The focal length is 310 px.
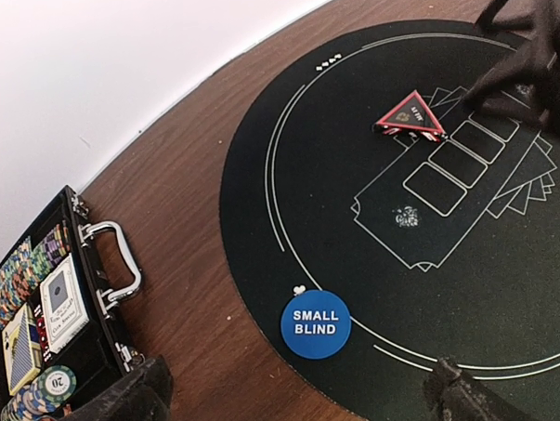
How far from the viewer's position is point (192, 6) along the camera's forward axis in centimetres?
35.8

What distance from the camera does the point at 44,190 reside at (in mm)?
359

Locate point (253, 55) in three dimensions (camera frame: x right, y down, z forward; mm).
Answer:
(-41, -224, 415)

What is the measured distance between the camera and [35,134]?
313mm

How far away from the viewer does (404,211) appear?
22.8cm

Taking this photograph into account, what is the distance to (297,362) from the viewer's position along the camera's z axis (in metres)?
0.195

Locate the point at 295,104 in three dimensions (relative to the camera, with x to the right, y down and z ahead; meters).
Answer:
(0.016, -0.115, 0.326)

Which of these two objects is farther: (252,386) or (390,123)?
(390,123)

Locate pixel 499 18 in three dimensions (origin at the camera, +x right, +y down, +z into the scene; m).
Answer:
(0.179, -0.162, 0.181)

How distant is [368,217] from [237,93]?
239mm

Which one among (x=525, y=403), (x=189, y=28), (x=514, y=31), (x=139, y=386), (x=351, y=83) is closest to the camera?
(x=139, y=386)

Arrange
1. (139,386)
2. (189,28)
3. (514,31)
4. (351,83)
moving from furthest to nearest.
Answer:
(189,28) > (351,83) > (514,31) > (139,386)

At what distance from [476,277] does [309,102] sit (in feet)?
0.776

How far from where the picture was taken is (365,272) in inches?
8.42

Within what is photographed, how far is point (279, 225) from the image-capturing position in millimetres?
255

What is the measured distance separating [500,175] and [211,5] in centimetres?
41.6

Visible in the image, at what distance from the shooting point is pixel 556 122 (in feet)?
0.398

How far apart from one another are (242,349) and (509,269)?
20.3cm

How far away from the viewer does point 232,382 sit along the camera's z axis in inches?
7.91

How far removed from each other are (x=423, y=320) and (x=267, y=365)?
11.2 centimetres

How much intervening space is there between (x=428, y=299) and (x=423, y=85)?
0.226 m

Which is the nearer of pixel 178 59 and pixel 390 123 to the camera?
pixel 390 123

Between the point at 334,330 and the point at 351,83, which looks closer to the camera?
the point at 334,330
